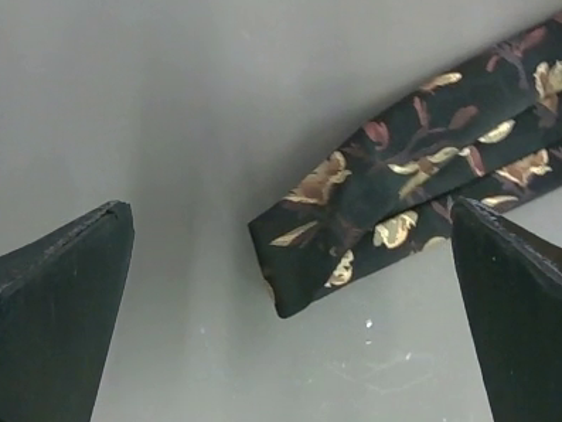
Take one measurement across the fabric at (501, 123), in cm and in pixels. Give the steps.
Actual size: about 6.6 cm
Edge pixels: (470, 58), (536, 196)
Apparent size = sqrt((536 - 470)^2 + (196 - 58)^2) = 153 px
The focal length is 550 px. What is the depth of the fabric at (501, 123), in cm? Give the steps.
Distance from the camera = focal length * actual size / apparent size = 550 * 6.6 / 153 = 23.7 cm
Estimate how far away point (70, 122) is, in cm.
18.6
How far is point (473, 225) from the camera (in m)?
0.13
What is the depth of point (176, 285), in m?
0.19
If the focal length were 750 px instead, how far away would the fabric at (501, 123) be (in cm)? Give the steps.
Distance from the camera = focal length * actual size / apparent size = 750 * 6.6 / 153 = 32.4 cm
